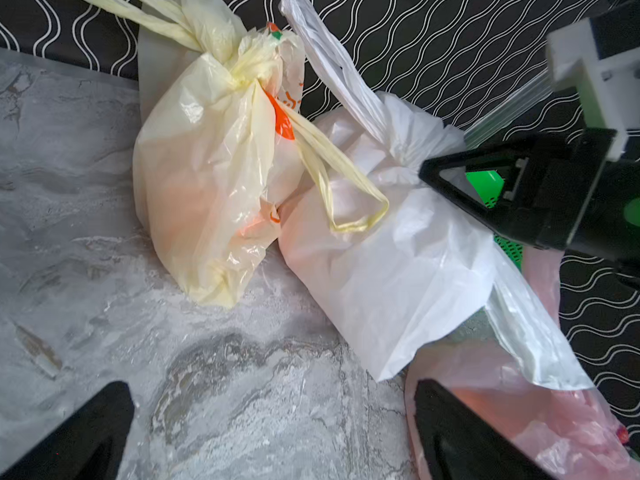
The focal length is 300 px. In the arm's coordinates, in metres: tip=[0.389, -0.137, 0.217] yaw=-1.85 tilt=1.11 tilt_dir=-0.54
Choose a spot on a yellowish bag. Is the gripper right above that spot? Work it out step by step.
Yellowish bag: at (205, 157)
Where the gripper would land: (163, 423)
Error right in the image ≈ -0.024 m, after correcting for the viewing angle (in raw pixels, the point is right of the landing spot)
Error up in the image ≈ 0.154 m
Image right, in the arm's axes = (cos(yaw), sin(yaw)) = (cos(-1.85), sin(-1.85)) = (-0.276, -0.961)
Image up, in the arm's axes = (-sin(yaw), cos(yaw)) = (0.961, -0.276)
Move = error right × image right + error up × image up = -0.024 × (-0.276, -0.961) + 0.154 × (0.961, -0.276) = (0.155, -0.019) m
Goal = tip + move = (0.389, -0.137) + (0.155, -0.019) = (0.544, -0.156) m
Distance to move = √(0.155² + (-0.019)²) = 0.156 m
Lined up (within 0.02 m)? 0.156 ≥ 0.02, so no
